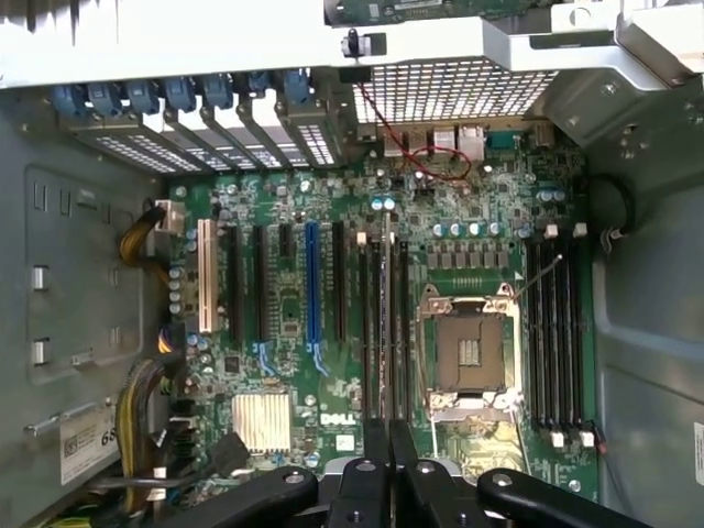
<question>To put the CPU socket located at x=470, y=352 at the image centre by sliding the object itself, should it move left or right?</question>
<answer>left</answer>
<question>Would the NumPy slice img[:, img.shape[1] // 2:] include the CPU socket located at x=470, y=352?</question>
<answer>yes</answer>
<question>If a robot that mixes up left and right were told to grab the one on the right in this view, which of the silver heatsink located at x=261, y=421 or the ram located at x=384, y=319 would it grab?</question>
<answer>the silver heatsink</answer>
